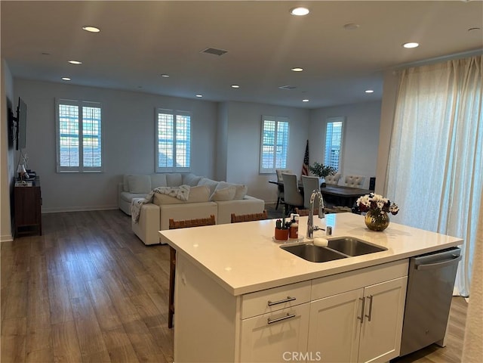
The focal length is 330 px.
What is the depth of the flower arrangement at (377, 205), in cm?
274.0
